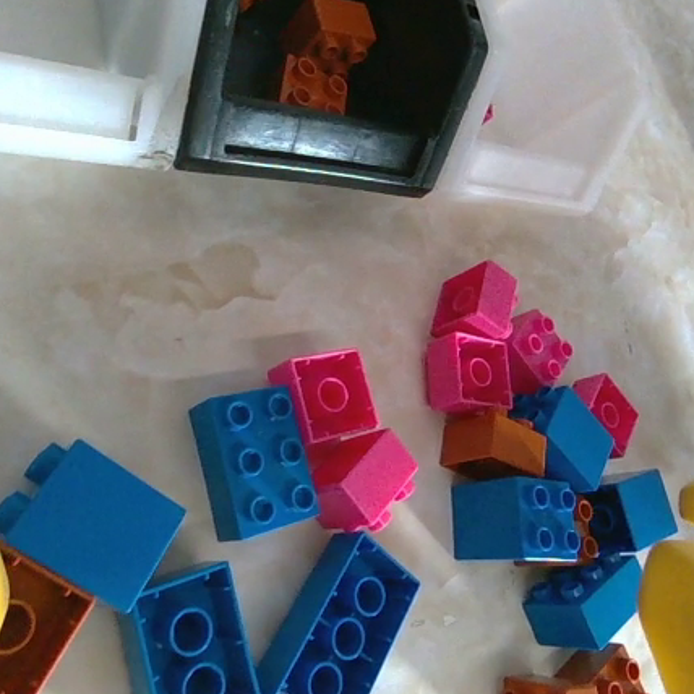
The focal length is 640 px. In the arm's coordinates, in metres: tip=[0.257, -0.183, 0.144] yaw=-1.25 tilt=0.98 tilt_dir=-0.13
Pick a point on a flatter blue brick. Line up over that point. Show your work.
Flatter blue brick: at (188, 660)
Going straight down, the gripper lands at: (118, 582)
Gap right in the image ≈ 0.027 m
Gap up in the image ≈ -0.021 m
Image right, in the arm's axes = (cos(yaw), sin(yaw)) = (cos(-1.25), sin(-1.25)) = (0.315, -0.949)
Image up, in the arm's axes = (-sin(yaw), cos(yaw)) = (0.949, 0.315)
Move = gap right × image right + gap up × image up = 0.027 × (0.315, -0.949) + (-0.021) × (0.949, 0.315) = (-0.011, -0.032) m
Goal = tip + move = (0.257, -0.183) + (-0.011, -0.032) = (0.246, -0.215) m
Length of the move = √((-0.011)² + (-0.032)²) = 0.034 m
Lined up to begin with (within 0.02 m)? 0.034 ≥ 0.02, so no
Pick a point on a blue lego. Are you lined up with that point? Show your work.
Blue lego: at (102, 527)
Going straight down, the gripper lands at: (118, 582)
Gap right in the image ≈ -0.006 m
Gap up in the image ≈ 0.015 m
Image right, in the arm's axes = (cos(yaw), sin(yaw)) = (cos(-1.25), sin(-1.25)) = (0.315, -0.949)
Image up, in the arm's axes = (-sin(yaw), cos(yaw)) = (0.949, 0.315)
Move = gap right × image right + gap up × image up = -0.006 × (0.315, -0.949) + 0.015 × (0.949, 0.315) = (0.012, 0.010) m
Goal = tip + move = (0.257, -0.183) + (0.012, 0.010) = (0.269, -0.173) m
Length of the move = √(0.012² + 0.010²) = 0.016 m
Lined up (within 0.02 m)? 0.016 < 0.02, so yes
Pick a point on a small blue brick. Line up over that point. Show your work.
Small blue brick: at (516, 518)
Going straight down, the gripper lands at: (118, 582)
Gap right in the image ≈ 0.149 m
Gap up in the image ≈ 0.027 m
Image right, in the arm's axes = (cos(yaw), sin(yaw)) = (cos(-1.25), sin(-1.25)) = (0.315, -0.949)
Image up, in the arm's axes = (-sin(yaw), cos(yaw)) = (0.949, 0.315)
Move = gap right × image right + gap up × image up = 0.149 × (0.315, -0.949) + 0.027 × (0.949, 0.315) = (0.073, -0.133) m
Goal = tip + move = (0.257, -0.183) + (0.073, -0.133) = (0.330, -0.316) m
Length of the move = √(0.073² + (-0.133)²) = 0.152 m
Lined up to begin with (within 0.02 m)? 0.152 ≥ 0.02, so no
